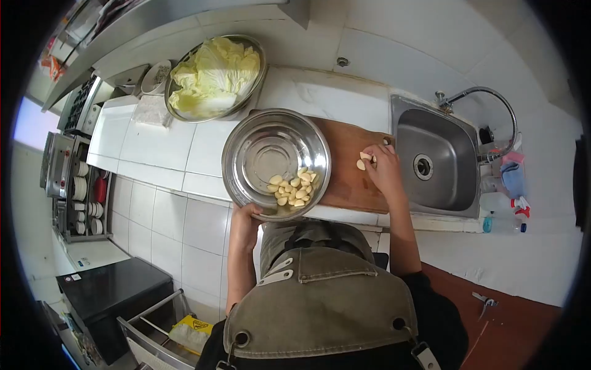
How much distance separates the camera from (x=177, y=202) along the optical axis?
1.326 meters

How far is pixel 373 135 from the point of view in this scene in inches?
19.48

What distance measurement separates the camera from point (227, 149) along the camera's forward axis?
12.62 inches

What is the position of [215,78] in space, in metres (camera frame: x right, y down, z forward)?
(-0.199, -0.247, 0.362)

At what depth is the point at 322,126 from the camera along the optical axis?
0.499m

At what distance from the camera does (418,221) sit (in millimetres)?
484

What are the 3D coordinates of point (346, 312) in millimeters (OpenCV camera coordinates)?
(57, 159, 187)

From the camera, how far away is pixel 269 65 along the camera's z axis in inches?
20.82

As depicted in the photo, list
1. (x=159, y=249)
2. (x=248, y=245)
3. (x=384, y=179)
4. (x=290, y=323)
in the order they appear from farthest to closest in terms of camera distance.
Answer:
1. (x=159, y=249)
2. (x=384, y=179)
3. (x=248, y=245)
4. (x=290, y=323)

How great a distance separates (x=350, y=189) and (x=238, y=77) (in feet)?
1.279

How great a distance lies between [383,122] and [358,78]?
17.2 cm

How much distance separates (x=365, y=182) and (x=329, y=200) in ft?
0.346

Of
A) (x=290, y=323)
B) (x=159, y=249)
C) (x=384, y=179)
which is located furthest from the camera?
(x=159, y=249)

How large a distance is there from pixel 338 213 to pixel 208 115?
0.405 metres

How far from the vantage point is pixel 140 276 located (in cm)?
110.0

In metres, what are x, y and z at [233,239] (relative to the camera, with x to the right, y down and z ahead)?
(-0.119, 0.101, 0.317)

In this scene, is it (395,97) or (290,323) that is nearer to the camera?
(290,323)

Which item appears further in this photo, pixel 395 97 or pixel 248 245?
pixel 395 97

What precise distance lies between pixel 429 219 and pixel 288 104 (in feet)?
1.839

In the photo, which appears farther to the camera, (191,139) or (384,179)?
(191,139)

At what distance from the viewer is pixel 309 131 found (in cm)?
39.0

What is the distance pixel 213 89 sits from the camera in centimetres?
37.4

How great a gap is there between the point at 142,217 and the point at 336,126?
1852 mm
